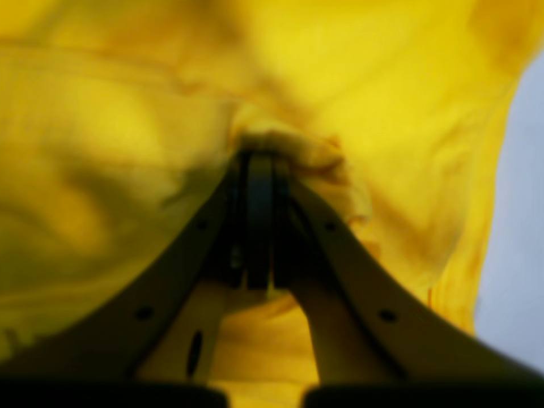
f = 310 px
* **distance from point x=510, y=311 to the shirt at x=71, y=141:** 195 millimeters
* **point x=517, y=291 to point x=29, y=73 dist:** 210 millimeters
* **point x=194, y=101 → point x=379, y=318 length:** 90 millimeters
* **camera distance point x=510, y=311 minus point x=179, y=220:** 27 millimeters
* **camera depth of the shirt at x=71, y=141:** 106 millimeters
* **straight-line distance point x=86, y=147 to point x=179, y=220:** 41 millimeters
